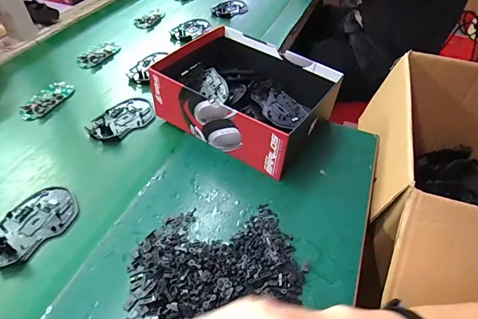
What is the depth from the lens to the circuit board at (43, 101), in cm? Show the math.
Opposite edges: (22, 119), (70, 84)
Real size across the line of sight ≈ 10.0 cm
Apparent size = √((70 - 22)² + (119 - 84)²) = 59 px
Focal length ≈ 330 px
Distance from the camera = focal length · real size / apparent size = 330 · 10.0 / 59 = 55.9 cm
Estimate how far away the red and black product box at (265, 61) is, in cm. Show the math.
Opposite edges: (150, 65), (303, 145)
Real size across the line of sight ≈ 28.1 cm
Apparent size = √((303 - 150)² + (145 - 65)²) = 173 px
Distance from the camera = focal length · real size / apparent size = 330 · 28.1 / 173 = 53.6 cm
